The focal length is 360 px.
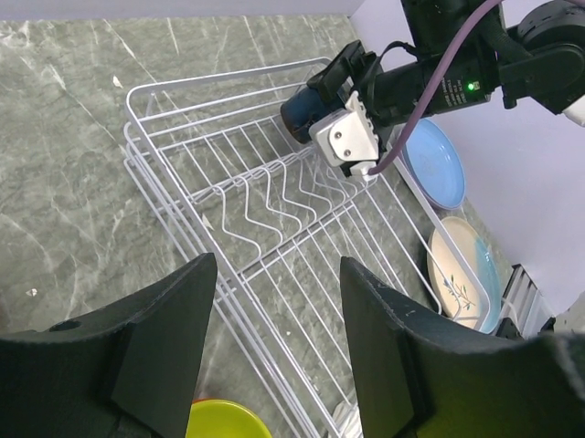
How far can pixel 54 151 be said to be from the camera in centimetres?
35.0

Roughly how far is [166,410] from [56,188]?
1.048 feet

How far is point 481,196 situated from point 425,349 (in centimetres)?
87.4

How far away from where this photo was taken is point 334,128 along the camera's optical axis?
32.5 cm

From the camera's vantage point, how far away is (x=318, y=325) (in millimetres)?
448

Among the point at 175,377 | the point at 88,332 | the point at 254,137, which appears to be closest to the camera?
the point at 88,332

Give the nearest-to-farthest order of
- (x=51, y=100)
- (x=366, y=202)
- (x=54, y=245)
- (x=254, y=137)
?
(x=54, y=245) < (x=51, y=100) < (x=254, y=137) < (x=366, y=202)

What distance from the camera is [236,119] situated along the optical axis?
0.502 metres

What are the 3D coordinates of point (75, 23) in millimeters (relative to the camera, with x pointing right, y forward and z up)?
(-254, 417, 234)

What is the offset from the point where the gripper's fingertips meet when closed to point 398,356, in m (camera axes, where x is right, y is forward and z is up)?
(0.027, -0.080, -0.009)

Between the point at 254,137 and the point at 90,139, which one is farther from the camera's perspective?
the point at 254,137

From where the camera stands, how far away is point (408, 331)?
73 mm

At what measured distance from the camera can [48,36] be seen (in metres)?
0.392

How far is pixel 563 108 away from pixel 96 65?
476 mm

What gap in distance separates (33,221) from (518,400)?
37.9cm

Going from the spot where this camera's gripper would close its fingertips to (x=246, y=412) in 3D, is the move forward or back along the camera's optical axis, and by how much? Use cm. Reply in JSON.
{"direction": "forward", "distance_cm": 13.8}

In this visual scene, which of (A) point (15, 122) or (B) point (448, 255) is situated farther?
(B) point (448, 255)

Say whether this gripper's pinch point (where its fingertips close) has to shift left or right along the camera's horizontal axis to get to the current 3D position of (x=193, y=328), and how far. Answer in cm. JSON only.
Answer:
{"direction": "left", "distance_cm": 2.7}

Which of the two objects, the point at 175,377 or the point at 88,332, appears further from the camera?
the point at 175,377

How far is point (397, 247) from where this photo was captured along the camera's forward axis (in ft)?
1.953

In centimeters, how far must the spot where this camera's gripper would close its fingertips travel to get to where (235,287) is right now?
26.2

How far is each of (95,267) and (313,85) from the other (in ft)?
1.000

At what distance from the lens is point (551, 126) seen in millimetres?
684

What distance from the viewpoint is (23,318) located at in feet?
0.943

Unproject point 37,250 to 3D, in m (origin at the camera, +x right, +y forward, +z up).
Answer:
(-0.223, 0.310, -0.026)

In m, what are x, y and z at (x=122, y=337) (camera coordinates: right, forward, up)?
(-0.034, 0.071, -0.023)

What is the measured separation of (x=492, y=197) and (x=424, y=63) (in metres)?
0.589
